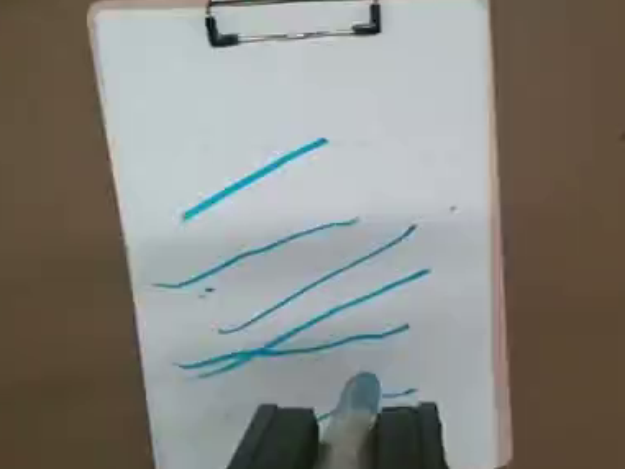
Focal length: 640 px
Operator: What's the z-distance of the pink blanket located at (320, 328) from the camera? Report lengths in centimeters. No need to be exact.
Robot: There isn't a pink blanket in this view.
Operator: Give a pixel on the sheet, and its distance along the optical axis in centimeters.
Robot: (302, 195), 37 cm
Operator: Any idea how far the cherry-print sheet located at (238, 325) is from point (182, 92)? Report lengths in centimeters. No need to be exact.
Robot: There isn't a cherry-print sheet in this view.
